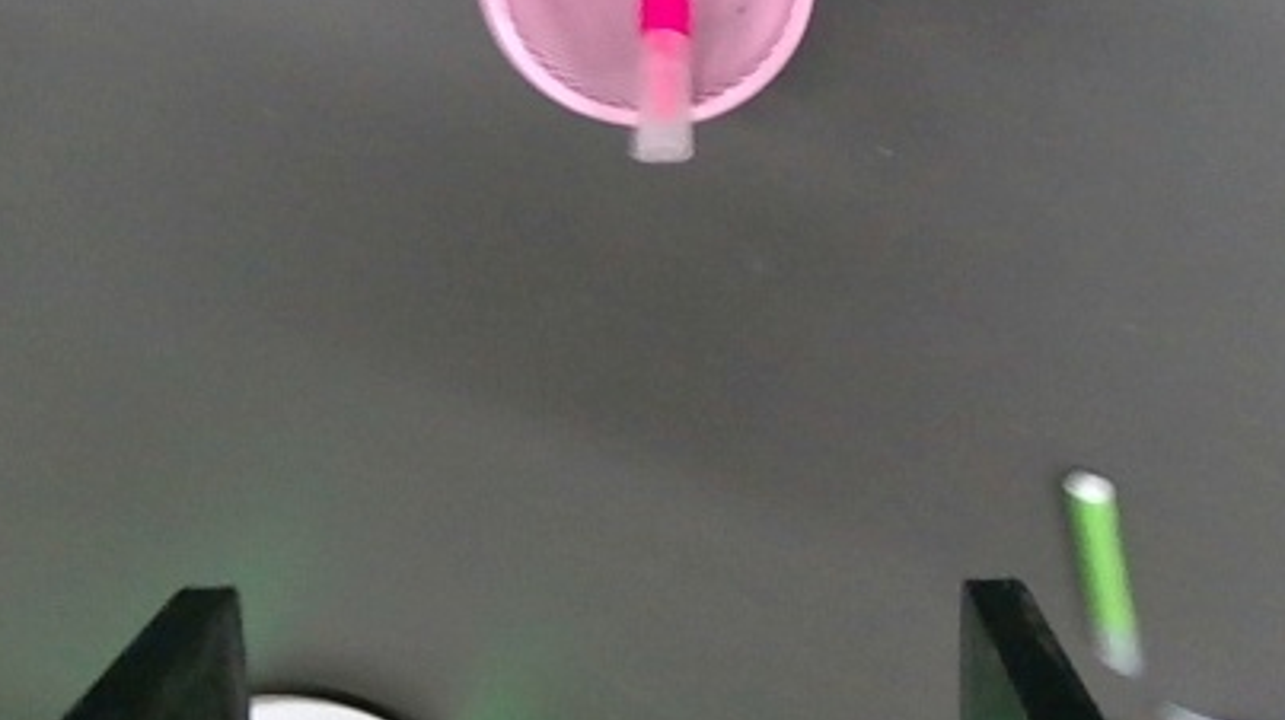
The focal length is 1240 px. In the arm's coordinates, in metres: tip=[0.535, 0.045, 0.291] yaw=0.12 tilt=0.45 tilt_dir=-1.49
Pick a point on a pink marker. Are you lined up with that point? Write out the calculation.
Pink marker: pixel (658, 49)
Spot straight below the gripper: (656, 41)
Error right in the image ≈ 0.000 m
Error up in the image ≈ -0.002 m
Image right, in the arm's axes = (cos(yaw), sin(yaw)) = (cos(0.12), sin(0.12)) = (0.993, 0.120)
Image up, in the arm's axes = (-sin(yaw), cos(yaw)) = (-0.120, 0.993)
Move = error right × image right + error up × image up = 0.000 × (0.993, 0.120) + (-0.002) × (-0.120, 0.993) = (0.000, -0.002) m
Goal = tip + move = (0.535, 0.045) + (0.000, -0.002) = (0.535, 0.043) m
Distance to move = √(0.000² + (-0.002)²) = 0.002 m
Lined up (within 0.02 m)? 0.002 < 0.02, so yes
